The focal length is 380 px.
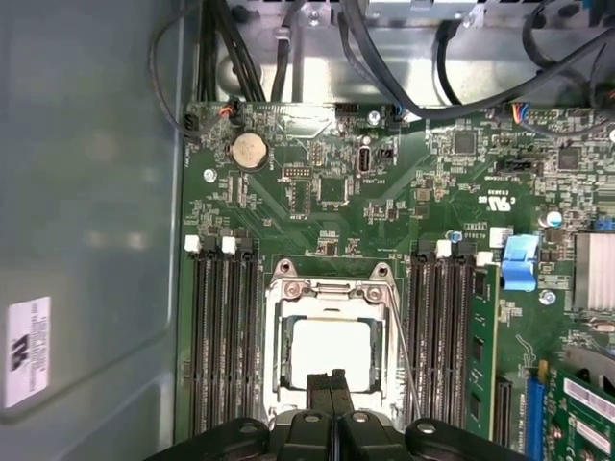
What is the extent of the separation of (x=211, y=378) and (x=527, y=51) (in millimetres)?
254

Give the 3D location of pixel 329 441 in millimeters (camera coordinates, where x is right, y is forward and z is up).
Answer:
(6, 96, -52)

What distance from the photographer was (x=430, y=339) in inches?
8.34

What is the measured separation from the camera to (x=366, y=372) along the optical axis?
0.689 ft

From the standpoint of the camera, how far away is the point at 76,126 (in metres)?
0.13

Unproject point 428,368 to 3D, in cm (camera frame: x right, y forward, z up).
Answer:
(6.9, 21.3, -7.5)

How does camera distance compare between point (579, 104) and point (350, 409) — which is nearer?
point (350, 409)

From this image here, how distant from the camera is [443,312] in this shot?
21.2 cm

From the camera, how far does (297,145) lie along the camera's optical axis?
8.73 inches

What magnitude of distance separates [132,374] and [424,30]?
251 mm

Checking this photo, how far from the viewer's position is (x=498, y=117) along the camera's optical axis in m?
0.21

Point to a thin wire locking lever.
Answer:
(404,336)

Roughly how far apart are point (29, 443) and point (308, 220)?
154 millimetres

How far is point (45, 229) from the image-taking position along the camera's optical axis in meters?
0.12

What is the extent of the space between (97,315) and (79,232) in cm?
3.5

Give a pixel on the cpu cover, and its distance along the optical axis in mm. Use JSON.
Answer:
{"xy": [332, 291], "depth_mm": 213}

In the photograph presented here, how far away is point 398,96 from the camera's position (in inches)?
7.37

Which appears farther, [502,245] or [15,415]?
[502,245]
